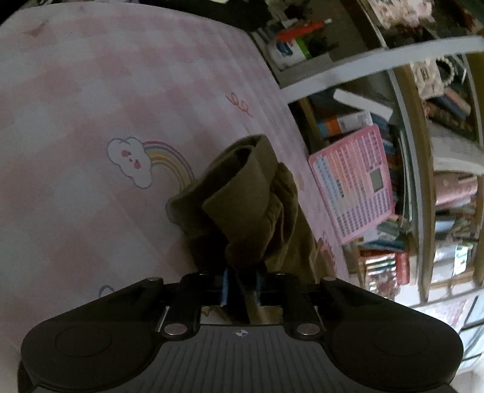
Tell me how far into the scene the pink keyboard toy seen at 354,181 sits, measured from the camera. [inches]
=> 21.0 inches
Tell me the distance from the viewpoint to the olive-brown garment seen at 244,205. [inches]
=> 5.2 inches
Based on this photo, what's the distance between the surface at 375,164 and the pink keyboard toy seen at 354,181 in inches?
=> 3.2 inches
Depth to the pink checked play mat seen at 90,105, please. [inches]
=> 4.4 inches
